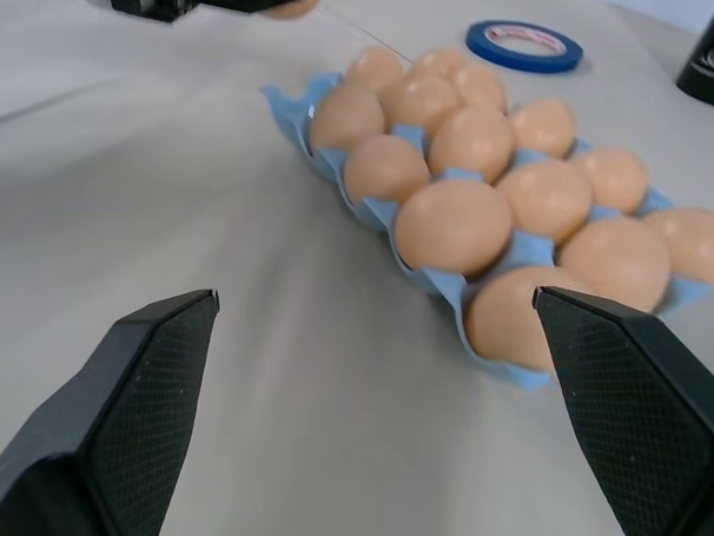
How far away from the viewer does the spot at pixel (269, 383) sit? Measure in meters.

It's 0.179 m away.

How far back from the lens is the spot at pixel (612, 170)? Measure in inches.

Maybe 8.8 in.

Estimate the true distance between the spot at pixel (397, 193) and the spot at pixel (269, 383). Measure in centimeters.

10.0 cm or so.

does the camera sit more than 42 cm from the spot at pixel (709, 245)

nope

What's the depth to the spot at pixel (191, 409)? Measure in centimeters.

The depth is 8.6 cm.

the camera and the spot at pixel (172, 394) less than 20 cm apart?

yep

